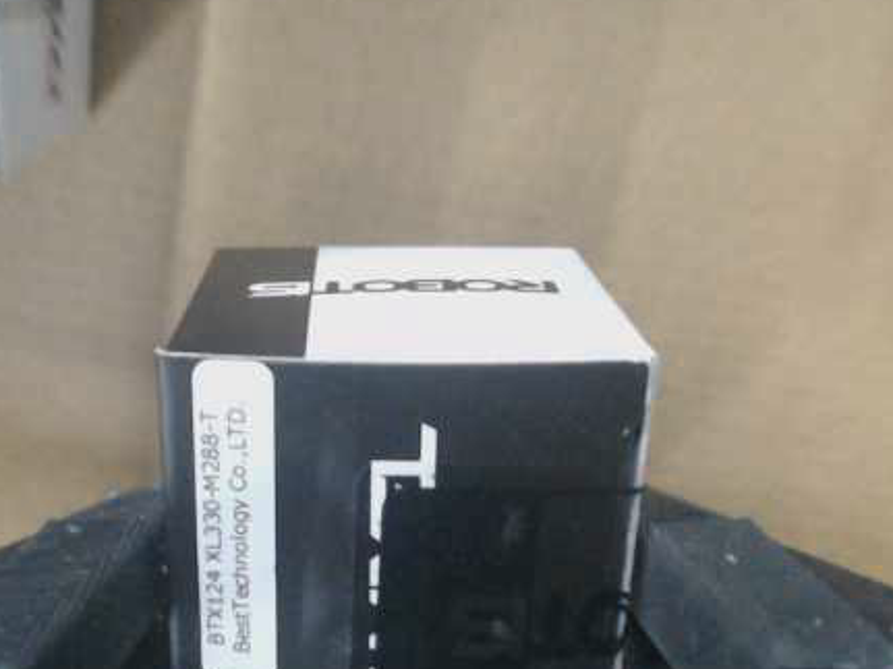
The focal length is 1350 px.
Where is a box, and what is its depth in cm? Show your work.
Position in the image: (405, 429)
Opposite edges: (170, 558), (630, 558)
Size in pixels = 630 - 170 = 460 px
True size ~ 4.5 cm
Depth = focal length * true size / size in pixels = 1350 * 4.5 / 460 = 13.2 cm
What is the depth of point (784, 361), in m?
0.198
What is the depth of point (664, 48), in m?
0.182
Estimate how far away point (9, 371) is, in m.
0.201
